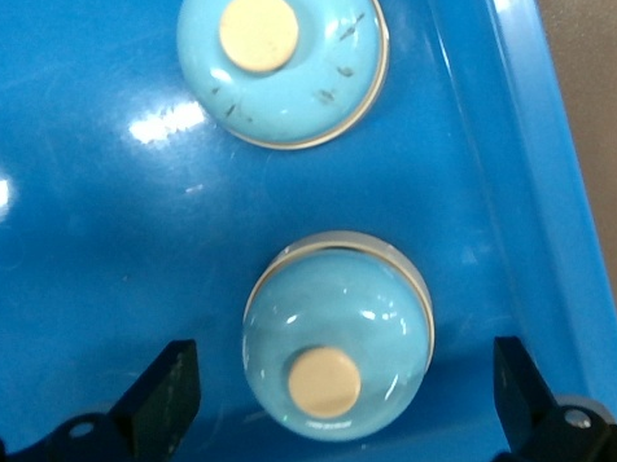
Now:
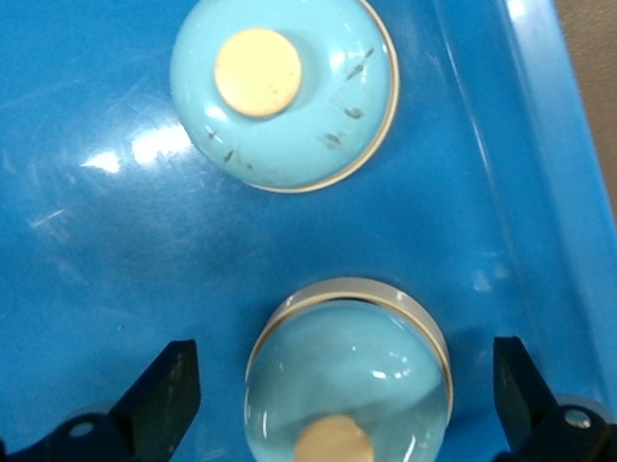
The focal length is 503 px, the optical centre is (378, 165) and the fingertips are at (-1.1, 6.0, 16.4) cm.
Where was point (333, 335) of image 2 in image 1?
[325, 278]
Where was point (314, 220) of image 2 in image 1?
[309, 178]
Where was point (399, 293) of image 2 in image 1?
[389, 246]
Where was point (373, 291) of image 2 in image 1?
[364, 242]
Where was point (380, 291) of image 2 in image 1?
[370, 243]
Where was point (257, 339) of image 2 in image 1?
[254, 286]
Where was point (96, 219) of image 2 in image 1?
[103, 177]
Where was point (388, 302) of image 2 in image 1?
[377, 252]
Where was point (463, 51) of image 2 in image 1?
[449, 27]
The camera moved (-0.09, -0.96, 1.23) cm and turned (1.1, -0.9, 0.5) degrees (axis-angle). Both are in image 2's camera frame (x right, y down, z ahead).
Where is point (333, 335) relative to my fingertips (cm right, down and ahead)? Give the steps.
Match in image 1: (325, 278)
Lens distortion: small
With the camera's turn undone = (325, 278) rotated by (-1.1, 0.9, -0.5) degrees = (334, 288)
Shift in y = 288 - 335 = -47 px
Pixels from centre = 288 - 165 = 123 px
Depth = (focal length × move down - pixels from centre × move ahead) / shift = (503 × (-0.96) - 123 × 1.23) / (-47) = (-482.88 - 151.29) / (-47) = -634.17 / (-47) = 13.5 cm
Right of the camera = (x - centre x) × depth / focal length = (333 - 378) × 13.5 / 503 = -1.2 cm
Down from the camera = (y - centre y) × depth / focal length = (335 - 165) × 13.5 / 503 = 4.6 cm
From the fingertips = (right, down, depth) - fingertips = (-1.2, 4.6, 13.5) - (-1.1, 6.0, 16.4) = (-0.1, -1.4, -2.9) cm
Would closing now pinch that exact spot? maybe
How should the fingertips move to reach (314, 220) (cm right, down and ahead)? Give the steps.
Match in image 1: (309, 178)
Lens distortion: small
With the camera's turn undone = (309, 178) rotated by (-1.1, 0.9, -0.5) degrees = (317, 188)
Shift in y = 188 - 220 = -32 px
Pixels from centre = 188 - 165 = 23 px
Depth = (focal length × move down - pixels from centre × move ahead) / shift = (503 × (-0.96) - 23 × 1.23) / (-32) = (-482.88 - 28.29) / (-32) = -511.17 / (-32) = 16.0 cm
Right of the camera = (x - centre x) × depth / focal length = (314 - 378) × 16.0 / 503 = -2.0 cm
Down from the camera = (y - centre y) × depth / focal length = (220 - 165) × 16.0 / 503 = 1.7 cm
From the fingertips = (right, down, depth) - fingertips = (-2.0, 1.7, 16.0) - (-1.1, 6.0, 16.4) = (-0.9, -4.3, -0.4) cm
Would closing now pinch that exact spot? no
